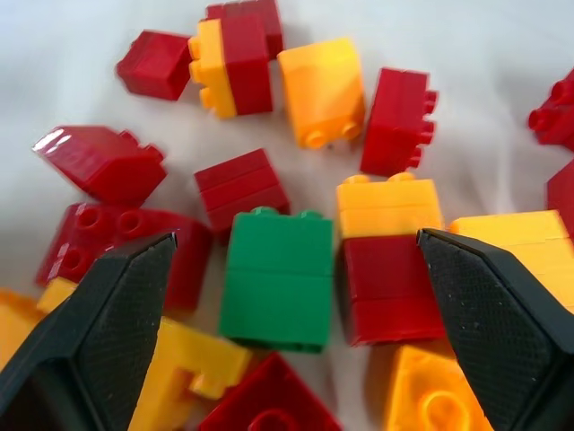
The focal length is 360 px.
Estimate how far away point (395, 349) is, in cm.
11.2
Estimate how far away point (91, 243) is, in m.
0.118
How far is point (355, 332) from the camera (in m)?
0.100
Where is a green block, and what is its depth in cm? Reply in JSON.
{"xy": [278, 295], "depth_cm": 10.2}
